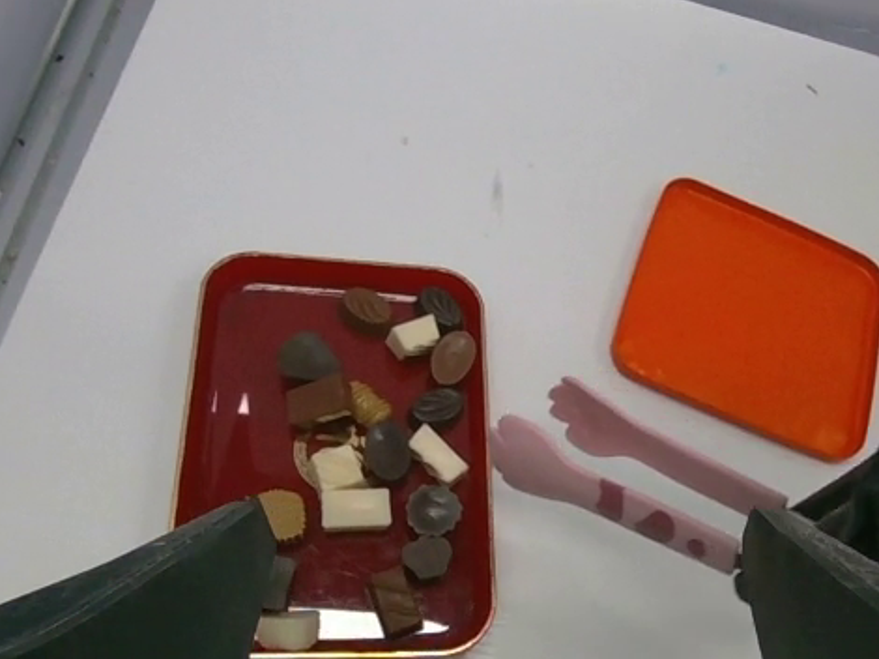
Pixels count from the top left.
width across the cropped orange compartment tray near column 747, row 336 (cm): 19
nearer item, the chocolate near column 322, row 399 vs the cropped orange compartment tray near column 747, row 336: chocolate
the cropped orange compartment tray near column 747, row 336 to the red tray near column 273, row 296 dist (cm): 32
